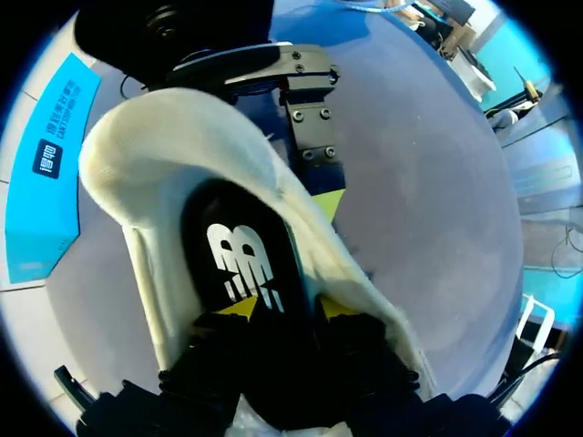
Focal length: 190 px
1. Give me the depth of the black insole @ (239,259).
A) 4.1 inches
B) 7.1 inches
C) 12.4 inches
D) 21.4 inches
A
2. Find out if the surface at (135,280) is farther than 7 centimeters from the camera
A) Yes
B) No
A
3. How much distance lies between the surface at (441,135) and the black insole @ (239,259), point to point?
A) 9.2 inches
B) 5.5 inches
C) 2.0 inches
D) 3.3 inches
A
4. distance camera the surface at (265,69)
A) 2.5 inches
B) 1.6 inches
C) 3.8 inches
A
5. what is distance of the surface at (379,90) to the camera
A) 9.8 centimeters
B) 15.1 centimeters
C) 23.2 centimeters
B
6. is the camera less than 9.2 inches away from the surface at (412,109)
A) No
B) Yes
B
